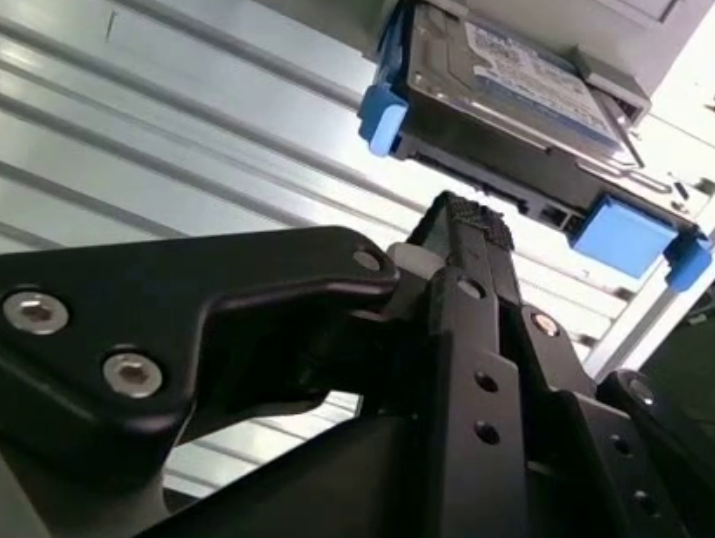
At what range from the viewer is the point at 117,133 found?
38.1 cm

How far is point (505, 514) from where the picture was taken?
7.1cm

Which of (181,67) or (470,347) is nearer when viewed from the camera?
(470,347)

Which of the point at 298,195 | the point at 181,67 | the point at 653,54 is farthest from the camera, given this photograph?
the point at 298,195

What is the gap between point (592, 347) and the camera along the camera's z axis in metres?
0.430

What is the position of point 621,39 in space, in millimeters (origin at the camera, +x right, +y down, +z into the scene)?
(125, -109, 317)

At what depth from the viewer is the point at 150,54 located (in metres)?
0.356

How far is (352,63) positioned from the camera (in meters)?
0.347

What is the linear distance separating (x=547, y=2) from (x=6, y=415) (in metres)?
0.303

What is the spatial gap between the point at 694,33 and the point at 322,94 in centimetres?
18.6

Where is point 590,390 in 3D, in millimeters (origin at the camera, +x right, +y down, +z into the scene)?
(38, 20, 110)

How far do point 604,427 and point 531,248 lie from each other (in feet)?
1.024

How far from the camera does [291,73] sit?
35.4cm

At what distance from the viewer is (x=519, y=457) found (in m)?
0.081

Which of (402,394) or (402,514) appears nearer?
(402,514)

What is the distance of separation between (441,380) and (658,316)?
0.367 metres

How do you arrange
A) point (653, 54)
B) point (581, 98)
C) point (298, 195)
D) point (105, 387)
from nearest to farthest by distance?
point (105, 387) → point (581, 98) → point (653, 54) → point (298, 195)

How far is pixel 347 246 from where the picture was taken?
0.368ft

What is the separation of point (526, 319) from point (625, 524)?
49mm

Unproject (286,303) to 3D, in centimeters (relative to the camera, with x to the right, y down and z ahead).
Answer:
(-1.0, 0.5, 9.8)

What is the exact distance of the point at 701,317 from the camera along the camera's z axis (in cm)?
134.3

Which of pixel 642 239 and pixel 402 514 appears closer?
pixel 402 514
